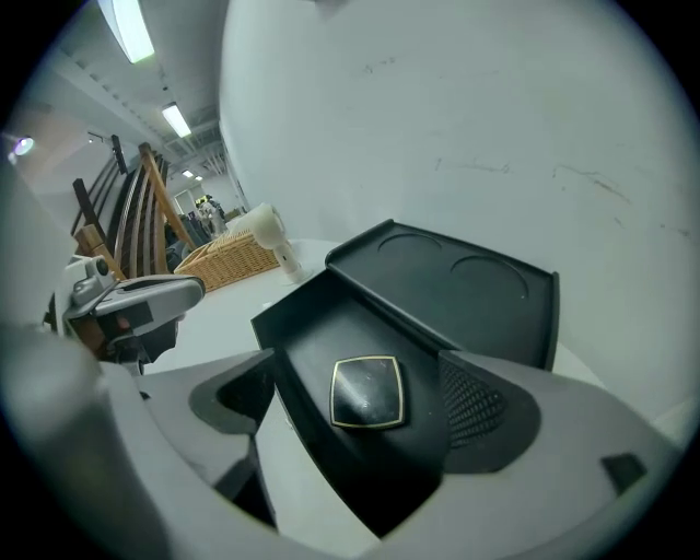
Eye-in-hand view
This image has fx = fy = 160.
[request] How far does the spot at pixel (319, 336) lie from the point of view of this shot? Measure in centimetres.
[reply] 20.7 centimetres.
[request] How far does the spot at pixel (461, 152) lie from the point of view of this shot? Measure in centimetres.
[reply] 14.2 centimetres.
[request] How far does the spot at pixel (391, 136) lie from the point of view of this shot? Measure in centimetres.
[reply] 19.4 centimetres.
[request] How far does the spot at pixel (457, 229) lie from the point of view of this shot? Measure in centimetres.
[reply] 20.0 centimetres.
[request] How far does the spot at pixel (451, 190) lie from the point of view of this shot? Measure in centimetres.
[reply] 17.9 centimetres.
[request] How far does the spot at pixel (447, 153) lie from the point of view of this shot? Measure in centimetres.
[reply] 15.4 centimetres.
